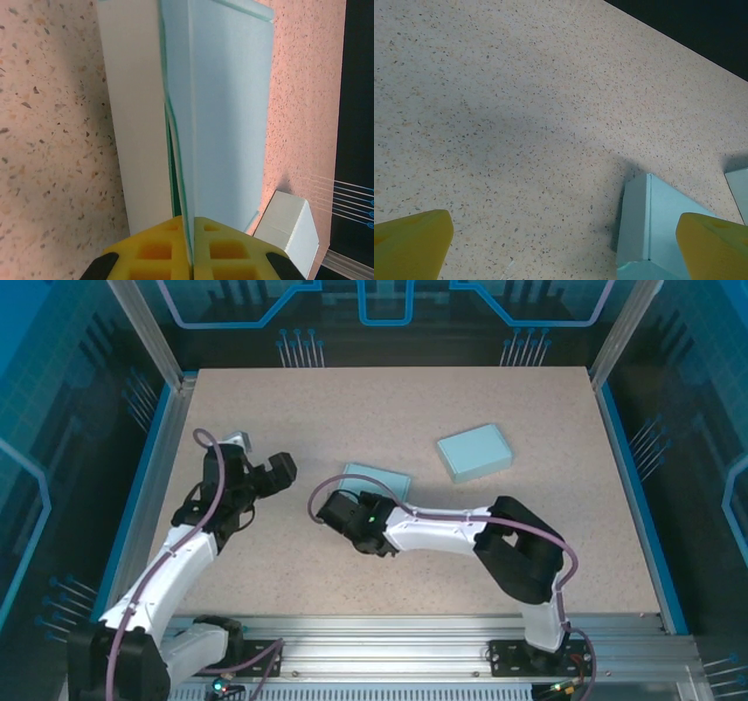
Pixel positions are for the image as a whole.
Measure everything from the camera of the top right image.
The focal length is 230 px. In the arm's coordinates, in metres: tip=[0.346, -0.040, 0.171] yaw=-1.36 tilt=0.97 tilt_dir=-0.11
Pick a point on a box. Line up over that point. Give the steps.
Box: at (653, 224)
Going straight down, the gripper lands at: (496, 234)
Gap right in the image ≈ 0.150 m
Gap up in the image ≈ 0.011 m
Image right, in the arm's axes = (cos(yaw), sin(yaw)) = (cos(-1.36), sin(-1.36)) = (0.209, -0.978)
Image up, in the arm's axes = (-sin(yaw), cos(yaw)) = (0.978, 0.209)
Move = gap right × image right + gap up × image up = 0.150 × (0.209, -0.978) + 0.011 × (0.978, 0.209) = (0.042, -0.144) m
New position = tip + move = (0.346, -0.040) + (0.042, -0.144) = (0.388, -0.184) m
Distance to move = √(0.042² + (-0.144)²) = 0.150 m
Lined up before the move (within 0.02 m)? 0.150 ≥ 0.02, so no
